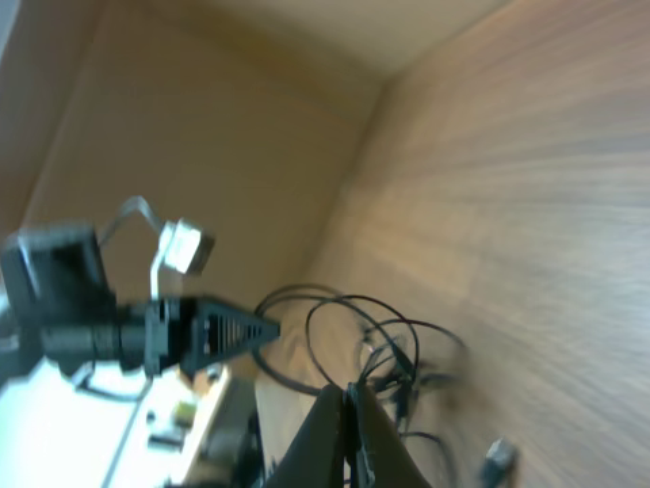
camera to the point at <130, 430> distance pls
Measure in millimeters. About 2492 millimeters
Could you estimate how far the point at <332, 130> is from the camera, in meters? About 1.016 meters
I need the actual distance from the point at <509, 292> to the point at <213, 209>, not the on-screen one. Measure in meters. About 0.775 meters
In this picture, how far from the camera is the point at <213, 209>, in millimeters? About 1003 millimeters
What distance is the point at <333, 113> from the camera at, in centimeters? About 101.1 centimeters
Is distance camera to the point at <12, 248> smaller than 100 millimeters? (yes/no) No
